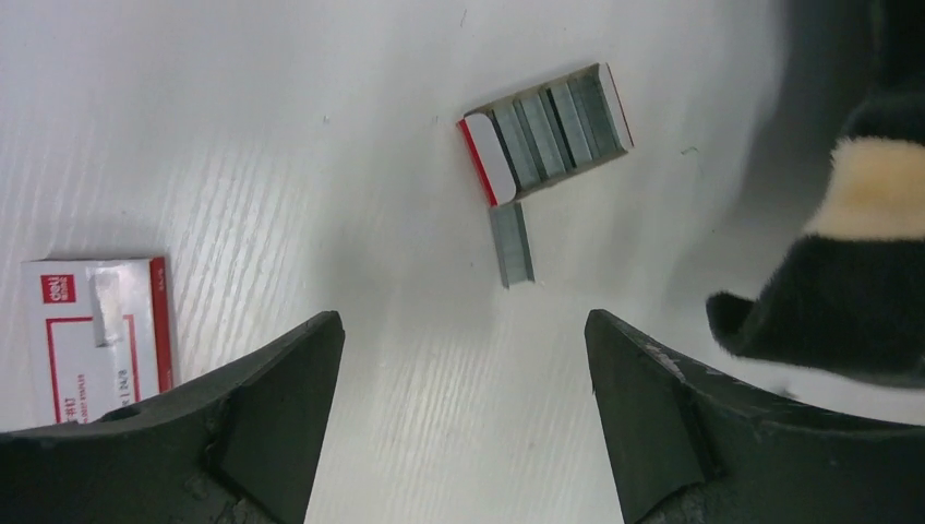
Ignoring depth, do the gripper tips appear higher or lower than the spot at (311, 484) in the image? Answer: higher
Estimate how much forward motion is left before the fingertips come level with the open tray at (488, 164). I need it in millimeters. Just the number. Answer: 74
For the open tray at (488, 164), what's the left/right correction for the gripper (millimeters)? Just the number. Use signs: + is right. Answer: 10
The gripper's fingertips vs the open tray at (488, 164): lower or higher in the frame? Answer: lower
